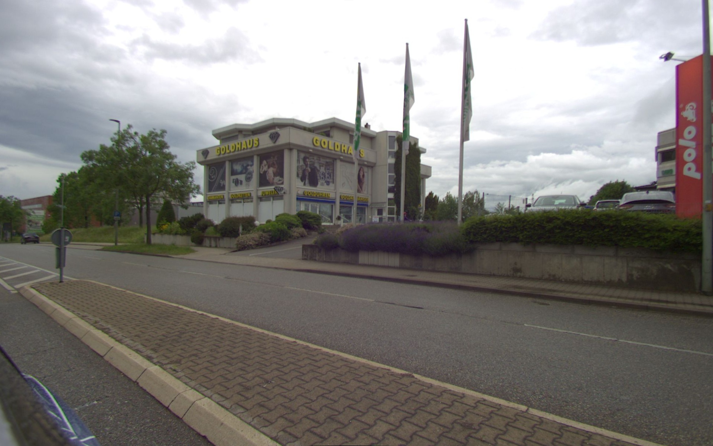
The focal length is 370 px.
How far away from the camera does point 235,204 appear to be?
47423 millimetres

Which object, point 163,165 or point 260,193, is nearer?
point 163,165

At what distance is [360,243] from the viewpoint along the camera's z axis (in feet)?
48.7

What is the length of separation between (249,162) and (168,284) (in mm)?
31011

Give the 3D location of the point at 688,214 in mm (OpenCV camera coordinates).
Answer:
(8650, -175, 9491)

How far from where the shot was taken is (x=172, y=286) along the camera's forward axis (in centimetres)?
961

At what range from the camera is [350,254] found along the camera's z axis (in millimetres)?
15431

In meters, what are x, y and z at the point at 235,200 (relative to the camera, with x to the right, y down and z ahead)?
(-12.86, -2.26, 41.14)

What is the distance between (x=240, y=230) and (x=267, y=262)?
46.5ft

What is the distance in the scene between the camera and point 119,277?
11.7 metres

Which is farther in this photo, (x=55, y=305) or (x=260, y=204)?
(x=260, y=204)

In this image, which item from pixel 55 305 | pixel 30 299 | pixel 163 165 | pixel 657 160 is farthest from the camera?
pixel 657 160

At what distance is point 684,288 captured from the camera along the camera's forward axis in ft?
28.8

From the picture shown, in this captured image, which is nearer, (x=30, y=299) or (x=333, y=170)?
(x=30, y=299)

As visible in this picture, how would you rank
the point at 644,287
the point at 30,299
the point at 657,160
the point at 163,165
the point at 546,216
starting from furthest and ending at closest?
the point at 657,160 > the point at 163,165 > the point at 546,216 > the point at 644,287 > the point at 30,299

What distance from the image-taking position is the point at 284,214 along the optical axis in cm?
3074

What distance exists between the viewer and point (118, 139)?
2799cm

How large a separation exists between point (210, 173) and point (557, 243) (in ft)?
136

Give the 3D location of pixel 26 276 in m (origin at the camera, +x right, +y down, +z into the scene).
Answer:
(-10.37, 1.70, 11.84)

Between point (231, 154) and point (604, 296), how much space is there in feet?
124

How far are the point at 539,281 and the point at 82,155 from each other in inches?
1145

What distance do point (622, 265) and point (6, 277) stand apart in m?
17.7

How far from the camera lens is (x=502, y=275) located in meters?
11.4
